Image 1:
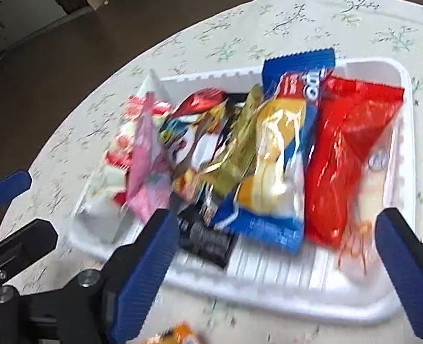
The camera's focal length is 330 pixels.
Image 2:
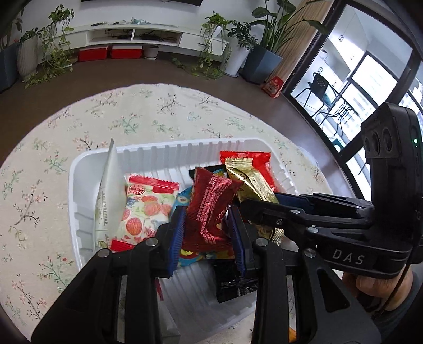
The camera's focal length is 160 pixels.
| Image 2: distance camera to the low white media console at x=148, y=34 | 123.4cm. |
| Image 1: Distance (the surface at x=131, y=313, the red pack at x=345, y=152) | 16.5cm. |
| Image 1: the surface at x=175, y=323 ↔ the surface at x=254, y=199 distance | 11.4cm. |
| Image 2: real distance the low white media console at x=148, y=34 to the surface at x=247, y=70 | 133.8cm. |
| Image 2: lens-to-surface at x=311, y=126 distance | 199.5cm. |
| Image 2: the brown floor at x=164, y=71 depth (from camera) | 132.8cm. |
